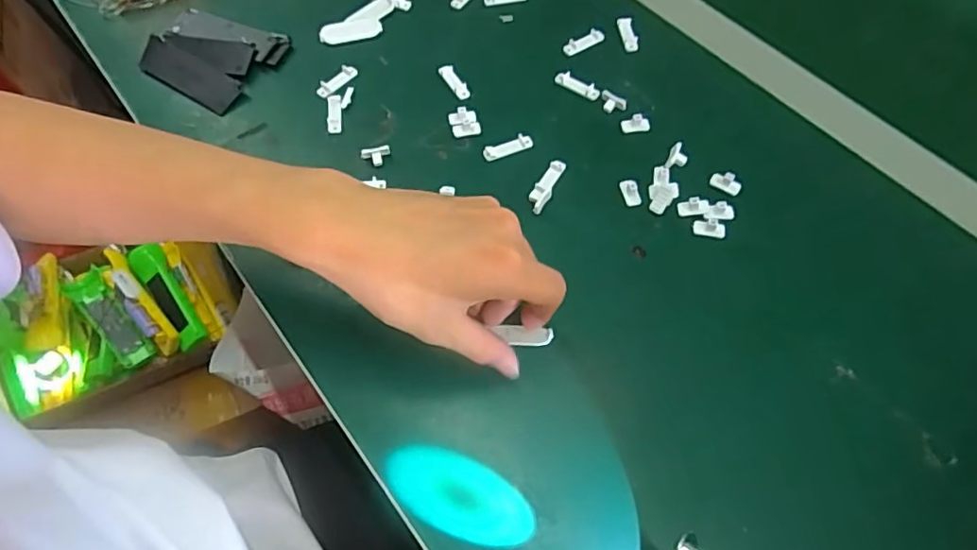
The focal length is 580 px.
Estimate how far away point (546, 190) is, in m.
0.403
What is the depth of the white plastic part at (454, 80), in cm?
45.6
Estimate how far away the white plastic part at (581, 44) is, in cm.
47.7
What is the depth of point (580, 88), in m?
0.452
